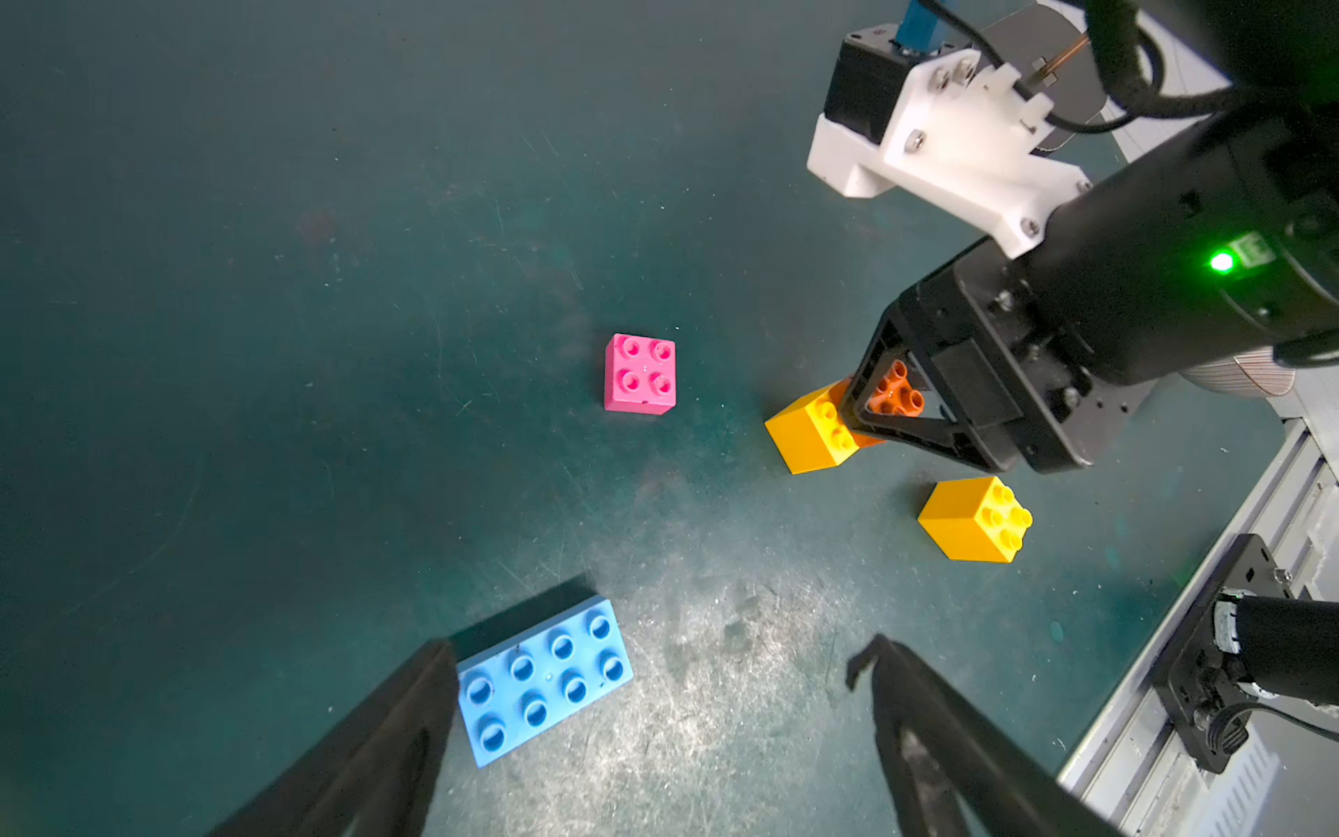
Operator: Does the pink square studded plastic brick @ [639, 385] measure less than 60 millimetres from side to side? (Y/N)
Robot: Y
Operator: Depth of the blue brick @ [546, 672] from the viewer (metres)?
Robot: 0.179 metres from the camera.
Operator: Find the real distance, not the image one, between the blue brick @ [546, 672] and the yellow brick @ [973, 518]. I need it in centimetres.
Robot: Looks like 22.4 centimetres.
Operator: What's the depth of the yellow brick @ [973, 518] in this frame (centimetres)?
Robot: It's about 24.9 centimetres away.
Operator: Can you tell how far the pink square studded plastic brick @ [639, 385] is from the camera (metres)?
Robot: I'd estimate 0.217 metres.
